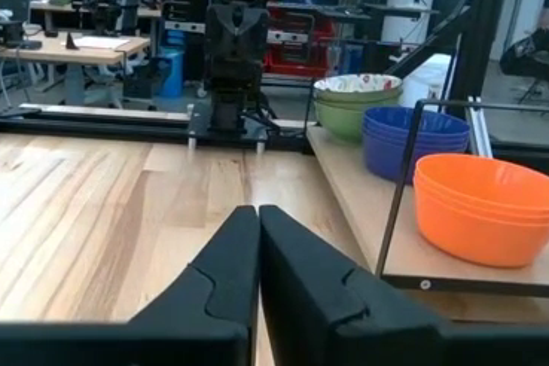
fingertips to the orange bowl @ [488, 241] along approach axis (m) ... 0.233
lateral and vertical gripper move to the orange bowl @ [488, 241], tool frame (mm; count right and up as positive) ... [+203, -142]
